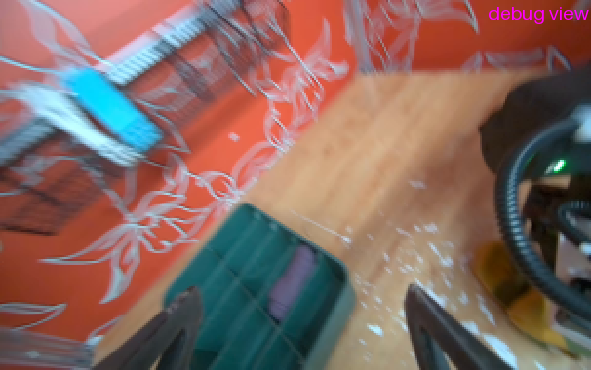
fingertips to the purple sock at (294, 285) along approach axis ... 15.8 centimetres
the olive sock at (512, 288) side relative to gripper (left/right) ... right
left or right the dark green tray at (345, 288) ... right
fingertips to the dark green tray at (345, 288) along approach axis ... 11.9 centimetres
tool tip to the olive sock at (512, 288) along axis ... 10.5 centimetres
